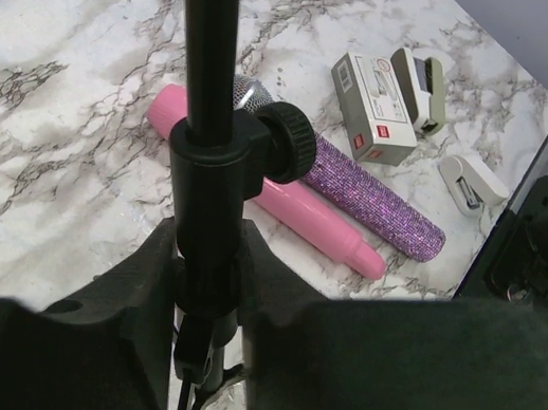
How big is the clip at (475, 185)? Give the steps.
True size ~ 5.6 cm
Endpoints: (458, 156), (486, 204)
Apparent size = sqrt((486 - 458)**2 + (204 - 156)**2) = 56 px
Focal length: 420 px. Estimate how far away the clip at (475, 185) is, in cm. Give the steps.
Distance = focal length * true size / apparent size = 420 * 5.6 / 56 = 42.0 cm
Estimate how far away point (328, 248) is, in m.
0.337
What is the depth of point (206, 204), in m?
0.102
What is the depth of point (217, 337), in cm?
12.9
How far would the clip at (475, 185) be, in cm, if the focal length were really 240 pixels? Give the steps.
Distance = focal length * true size / apparent size = 240 * 5.6 / 56 = 24.0 cm
